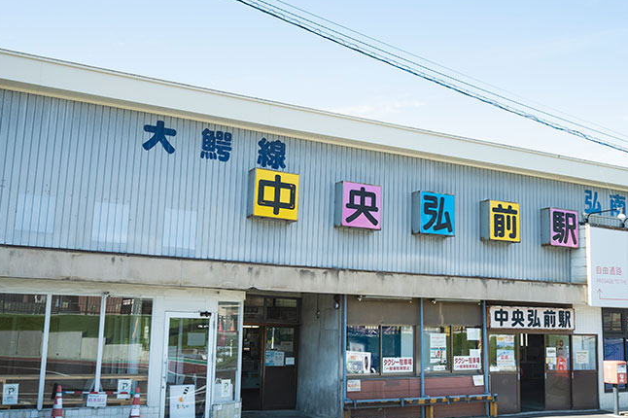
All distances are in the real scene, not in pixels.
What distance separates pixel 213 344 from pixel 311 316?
329cm

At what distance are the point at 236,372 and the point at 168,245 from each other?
330 centimetres

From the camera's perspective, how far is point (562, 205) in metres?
19.1

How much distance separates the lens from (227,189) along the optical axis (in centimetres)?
1456

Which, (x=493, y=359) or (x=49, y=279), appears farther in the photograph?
(x=493, y=359)

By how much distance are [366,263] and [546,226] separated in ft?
20.0

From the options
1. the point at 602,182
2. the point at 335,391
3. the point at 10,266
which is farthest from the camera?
the point at 602,182

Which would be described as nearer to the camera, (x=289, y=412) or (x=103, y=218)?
(x=103, y=218)

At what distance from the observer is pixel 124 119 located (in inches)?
544

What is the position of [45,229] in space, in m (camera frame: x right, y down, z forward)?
(-5.31, 0.42, 12.91)

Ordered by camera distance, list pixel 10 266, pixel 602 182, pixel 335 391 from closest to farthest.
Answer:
pixel 10 266
pixel 335 391
pixel 602 182

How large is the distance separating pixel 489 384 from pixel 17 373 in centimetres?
1144

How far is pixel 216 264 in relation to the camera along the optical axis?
1365 cm

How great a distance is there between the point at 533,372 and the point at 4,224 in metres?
15.2

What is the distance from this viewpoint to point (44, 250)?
1234 cm

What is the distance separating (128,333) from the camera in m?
13.6

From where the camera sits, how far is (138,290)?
44.7 feet

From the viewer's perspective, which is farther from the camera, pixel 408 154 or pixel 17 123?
pixel 408 154

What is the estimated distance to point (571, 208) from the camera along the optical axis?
19.2 metres

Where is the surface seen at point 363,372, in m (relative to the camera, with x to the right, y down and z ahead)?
(1.19, 3.97, 15.46)

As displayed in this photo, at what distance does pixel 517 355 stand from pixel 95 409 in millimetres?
11156

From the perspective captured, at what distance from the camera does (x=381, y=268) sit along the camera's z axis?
1603cm

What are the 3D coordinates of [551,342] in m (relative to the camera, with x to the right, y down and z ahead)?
(6.93, 3.90, 18.40)
